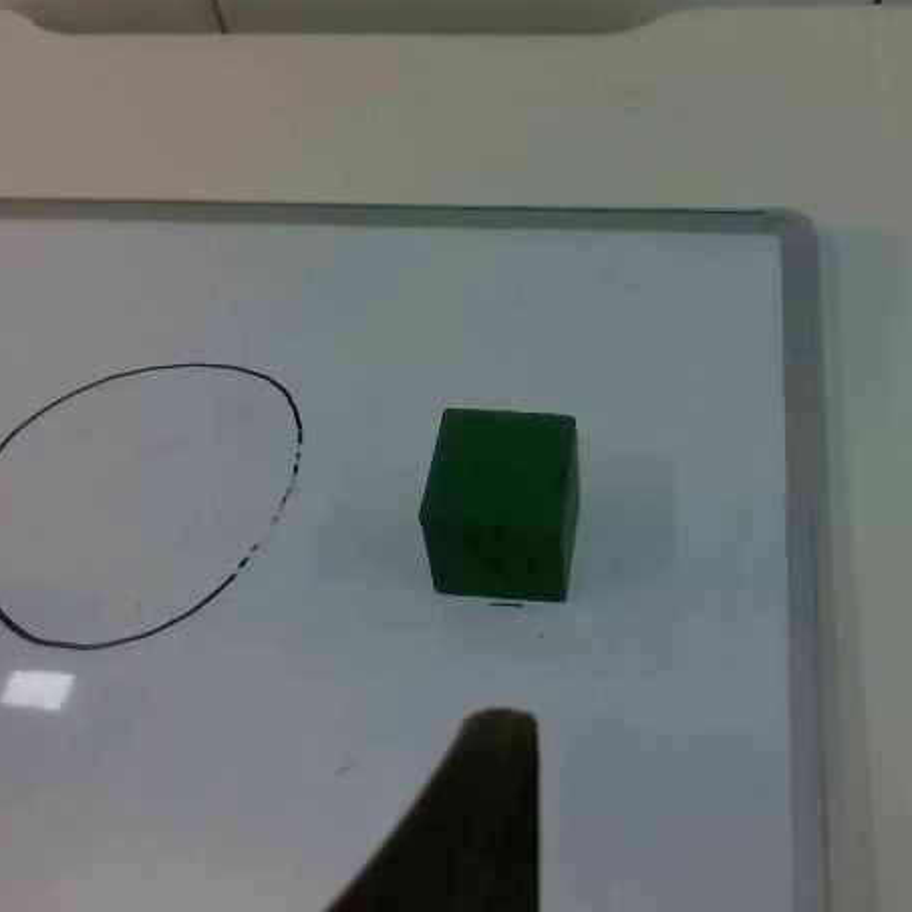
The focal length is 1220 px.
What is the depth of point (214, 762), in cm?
41.2
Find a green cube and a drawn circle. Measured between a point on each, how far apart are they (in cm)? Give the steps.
Green cube: at (500, 500), depth: about 41.3 cm
Drawn circle: at (89, 460), depth: about 50.3 cm
Gap in the image plane: about 17.4 cm
Depth gap = 50.3 - 41.3 = 9.0 cm
Distance = sqrt(gap in the image plane^2 + depth gap^2) = sqrt(17.4^2 + 9.0^2) = 19.6 cm
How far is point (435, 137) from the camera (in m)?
0.642
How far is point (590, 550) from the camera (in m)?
0.460
